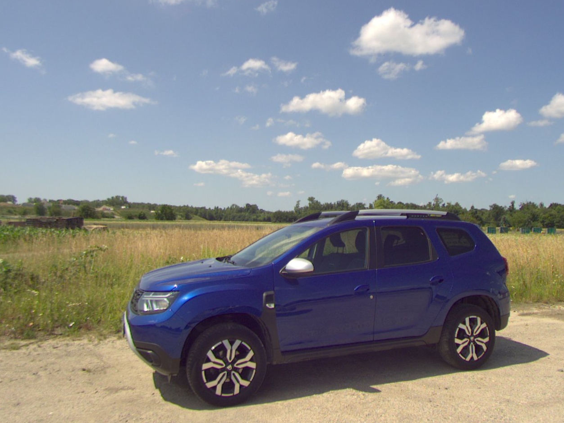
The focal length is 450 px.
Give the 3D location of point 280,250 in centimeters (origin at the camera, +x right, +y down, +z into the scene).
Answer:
(-1, 35, 417)

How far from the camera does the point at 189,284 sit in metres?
3.79

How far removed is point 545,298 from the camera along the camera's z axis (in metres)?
9.27

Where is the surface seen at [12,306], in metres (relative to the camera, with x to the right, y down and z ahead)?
(-3.73, 1.27, 6.30)

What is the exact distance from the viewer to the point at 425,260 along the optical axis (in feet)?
15.2

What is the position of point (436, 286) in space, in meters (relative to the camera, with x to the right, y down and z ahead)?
(1.60, 0.74, 4.54)

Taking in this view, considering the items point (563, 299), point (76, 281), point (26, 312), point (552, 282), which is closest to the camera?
point (26, 312)

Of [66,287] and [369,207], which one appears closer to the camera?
[369,207]

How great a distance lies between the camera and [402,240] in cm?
628

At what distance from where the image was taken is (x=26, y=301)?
6.52m

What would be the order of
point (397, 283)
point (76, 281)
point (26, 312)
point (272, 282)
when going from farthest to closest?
point (76, 281) → point (26, 312) → point (397, 283) → point (272, 282)

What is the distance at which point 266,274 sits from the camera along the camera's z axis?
4.05 m

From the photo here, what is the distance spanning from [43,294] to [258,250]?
454 centimetres

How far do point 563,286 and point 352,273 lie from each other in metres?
8.01

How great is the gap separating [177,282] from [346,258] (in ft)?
7.23

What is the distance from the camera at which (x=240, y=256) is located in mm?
4807

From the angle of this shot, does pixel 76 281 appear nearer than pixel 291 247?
No

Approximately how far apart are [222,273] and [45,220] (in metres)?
56.5

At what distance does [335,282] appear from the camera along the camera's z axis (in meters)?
4.19

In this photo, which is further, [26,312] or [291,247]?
[26,312]

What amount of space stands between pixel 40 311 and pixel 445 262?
551 cm

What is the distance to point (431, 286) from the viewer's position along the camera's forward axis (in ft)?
14.9

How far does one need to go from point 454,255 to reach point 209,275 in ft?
8.65
